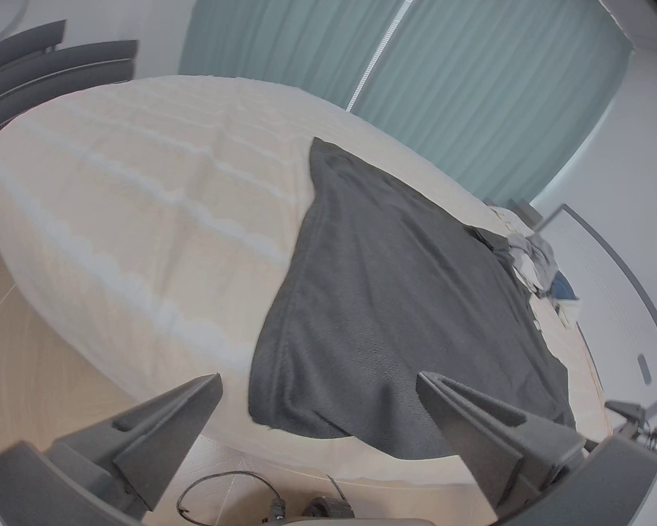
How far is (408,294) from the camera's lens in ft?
0.61

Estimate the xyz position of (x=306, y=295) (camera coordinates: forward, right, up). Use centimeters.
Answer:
(13.8, -1.4, -2.1)

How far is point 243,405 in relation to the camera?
0.316 ft

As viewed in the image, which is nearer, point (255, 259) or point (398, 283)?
point (255, 259)

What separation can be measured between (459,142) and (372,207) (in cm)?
165.9

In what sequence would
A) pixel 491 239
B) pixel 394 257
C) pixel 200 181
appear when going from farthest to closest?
1. pixel 491 239
2. pixel 394 257
3. pixel 200 181

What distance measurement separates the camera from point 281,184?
0.704ft

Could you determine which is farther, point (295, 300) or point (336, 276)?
point (336, 276)

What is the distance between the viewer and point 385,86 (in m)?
1.25

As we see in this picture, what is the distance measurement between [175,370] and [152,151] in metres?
0.21

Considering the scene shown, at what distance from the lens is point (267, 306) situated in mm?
125

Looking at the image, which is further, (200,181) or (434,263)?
(434,263)

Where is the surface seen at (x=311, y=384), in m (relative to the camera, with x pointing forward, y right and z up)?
(0.107, -0.009, -0.067)

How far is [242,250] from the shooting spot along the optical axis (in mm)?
141

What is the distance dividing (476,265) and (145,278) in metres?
0.40

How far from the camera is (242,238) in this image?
0.484 ft

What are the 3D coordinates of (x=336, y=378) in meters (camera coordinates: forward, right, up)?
(0.114, 0.005, -0.067)

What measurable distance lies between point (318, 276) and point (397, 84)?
1729 mm

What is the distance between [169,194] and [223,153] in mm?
97

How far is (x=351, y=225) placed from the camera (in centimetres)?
21.1

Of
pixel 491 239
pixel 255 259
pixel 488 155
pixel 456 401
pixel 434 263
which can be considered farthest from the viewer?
pixel 488 155

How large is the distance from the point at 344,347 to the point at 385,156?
0.55 meters

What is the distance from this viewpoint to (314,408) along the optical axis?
10.1 centimetres
